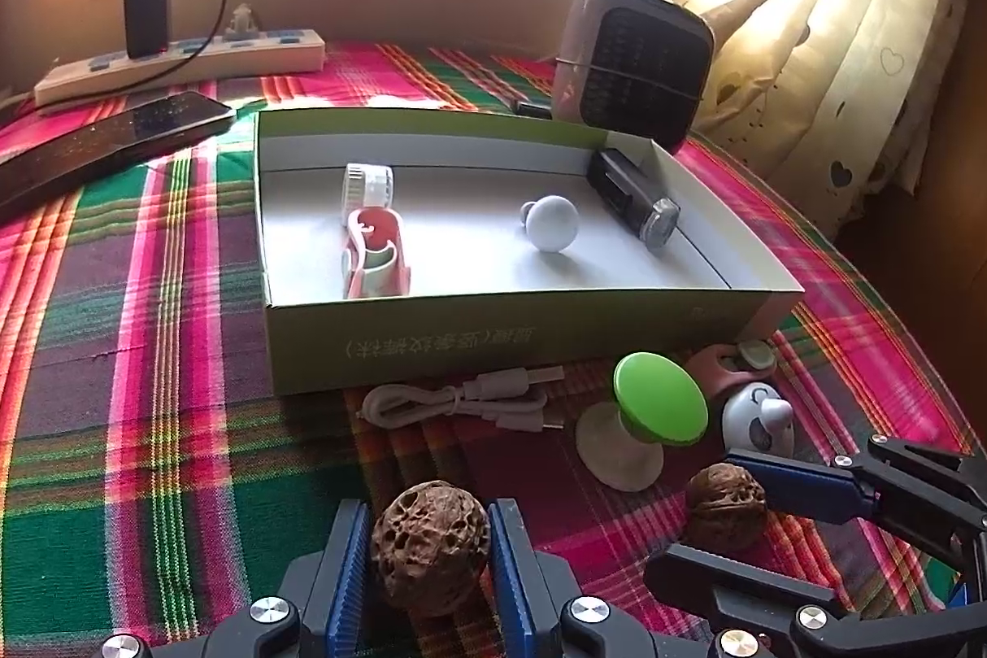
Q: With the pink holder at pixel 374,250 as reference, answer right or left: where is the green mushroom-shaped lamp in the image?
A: right
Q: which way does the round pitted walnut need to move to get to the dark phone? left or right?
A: left
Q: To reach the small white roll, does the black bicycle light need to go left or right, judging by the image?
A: left
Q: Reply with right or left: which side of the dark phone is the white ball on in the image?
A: right
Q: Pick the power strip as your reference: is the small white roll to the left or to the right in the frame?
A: right
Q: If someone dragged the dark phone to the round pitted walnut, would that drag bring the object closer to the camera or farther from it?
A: closer
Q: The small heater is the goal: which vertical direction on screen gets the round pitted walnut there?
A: up
